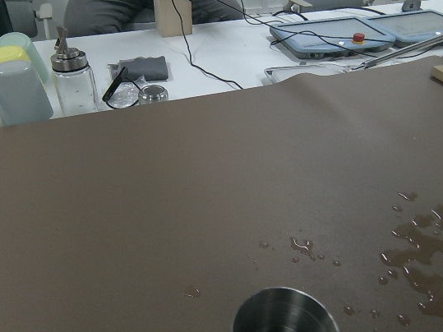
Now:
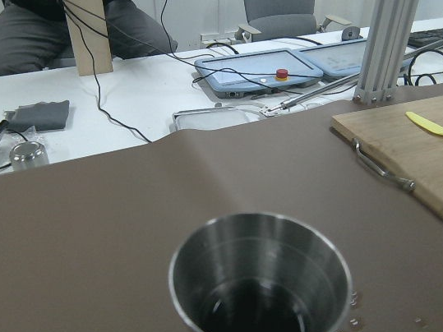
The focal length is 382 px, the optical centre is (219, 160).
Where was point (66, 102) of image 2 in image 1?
[162, 57]
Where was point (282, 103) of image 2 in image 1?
[363, 63]
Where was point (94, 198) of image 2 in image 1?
[247, 121]
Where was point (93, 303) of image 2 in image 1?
[282, 189]
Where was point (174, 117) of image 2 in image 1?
[267, 72]
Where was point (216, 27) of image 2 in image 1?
[260, 1]
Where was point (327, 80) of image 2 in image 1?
[397, 46]
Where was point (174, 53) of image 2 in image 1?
[246, 19]
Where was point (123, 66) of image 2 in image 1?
[200, 29]
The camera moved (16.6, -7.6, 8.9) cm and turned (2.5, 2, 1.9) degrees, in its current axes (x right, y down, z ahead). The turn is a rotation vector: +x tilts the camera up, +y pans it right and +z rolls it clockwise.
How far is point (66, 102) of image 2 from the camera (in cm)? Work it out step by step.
Match in image 1: (162, 57)
Lens distortion: small
Corrected for the turn = (162, 57) rotated by (-2.5, -2, -1.9) degrees = (146, 76)
Parallax in x = 146 - 66 = 80 px
Pixels from centre = 146 - 219 = -73 px
Depth = (focal length * move right - pixels from centre * move ahead) / parallax = (382 * 16.6 - (-73) * 8.9) / 80 = (6341.2 - (-649.7)) / 80 = 6990.9 / 80 = 87.4 cm
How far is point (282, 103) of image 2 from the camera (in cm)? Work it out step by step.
Match in image 1: (363, 63)
Lens distortion: small
Corrected for the turn = (363, 63) rotated by (-2.5, -2, -1.9) degrees = (344, 77)
Parallax in x = 344 - 282 = 62 px
Pixels from centre = 344 - 219 = 125 px
Depth = (focal length * move right - pixels from centre * move ahead) / parallax = (382 * 16.6 - 125 * 8.9) / 62 = (6341.2 - 1112.5) / 62 = 5228.7 / 62 = 84.3 cm
